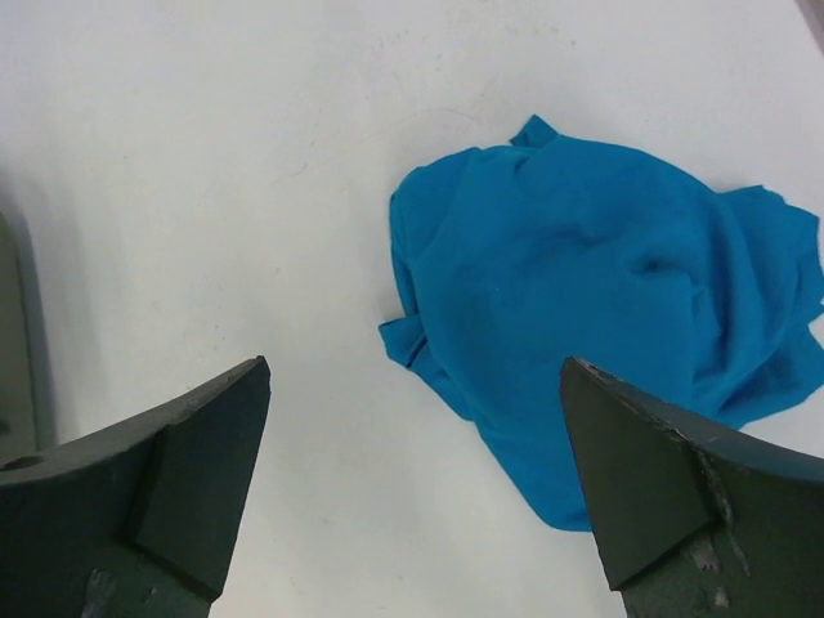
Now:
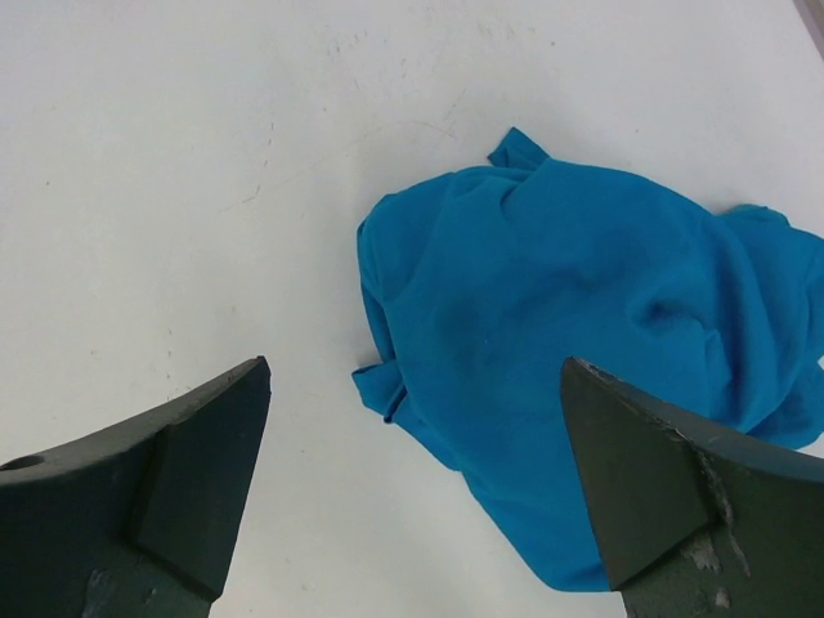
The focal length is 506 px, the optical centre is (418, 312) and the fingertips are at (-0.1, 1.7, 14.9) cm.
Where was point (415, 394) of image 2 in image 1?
[435, 344]
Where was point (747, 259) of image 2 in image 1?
[739, 227]
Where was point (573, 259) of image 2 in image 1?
[577, 219]
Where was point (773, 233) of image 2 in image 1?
[766, 207]
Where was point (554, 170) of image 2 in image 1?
[563, 144]
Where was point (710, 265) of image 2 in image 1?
[703, 232]
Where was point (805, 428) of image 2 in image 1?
[795, 388]
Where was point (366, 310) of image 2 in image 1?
[393, 269]
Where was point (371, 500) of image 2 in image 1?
[389, 441]
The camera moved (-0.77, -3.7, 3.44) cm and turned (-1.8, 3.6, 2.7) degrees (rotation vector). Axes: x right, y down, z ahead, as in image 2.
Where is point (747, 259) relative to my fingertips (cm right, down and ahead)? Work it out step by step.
Match in image 1: (739, 227)
Lens distortion: small
Without the rotation = (739, 227) rotated by (1.8, -3.6, -2.7) degrees = (693, 200)
Parallax in y = 200 − 259 = -59 px
Pixels from centre = 200 − 312 = -112 px
Depth = (focal length × move down − pixels from centre × move ahead) ÷ parallax = (506 × (-3.7) − (-112) × 3.44) ÷ (-59) = (-1872.2 − (-385.28)) ÷ (-59) = -1486.92 ÷ (-59) = 25.2 cm
Right of the camera ≈ 16.7 cm
Down from the camera ≈ -2.7 cm
Offset = (right, down, depth) − fingertips = (16.7, -2.7, 25.2) − (-0.1, 1.7, 14.9) = (16.8, -4.4, 10.3) cm
Between the fingers? no
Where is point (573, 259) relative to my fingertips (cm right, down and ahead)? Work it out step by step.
Match in image 1: (577, 219)
Lens distortion: small
Without the rotation = (577, 219) rotated by (1.8, -3.6, -2.7) degrees = (539, 198)
Parallax in y = 198 − 259 = -61 px
Pixels from centre = 198 − 312 = -114 px
Depth = (focal length × move down − pixels from centre × move ahead) ÷ parallax = (506 × (-3.7) − (-114) × 3.44) ÷ (-61) = (-1872.2 − (-392.16)) ÷ (-61) = -1480.04 ÷ (-61) = 24.3 cm
Right of the camera = (x − centre x) × depth ÷ focal length = (573 − 418) × 24.3 ÷ 506 = 7.4 cm
Down from the camera = (y − centre y) × depth ÷ focal length = (259 − 312) × 24.3 ÷ 506 = -2.5 cm
Offset = (right, down, depth) − fingertips = (7.4, -2.5, 24.3) − (-0.1, 1.7, 14.9) = (7.5, -4.2, 9.4) cm
Between the fingers? no
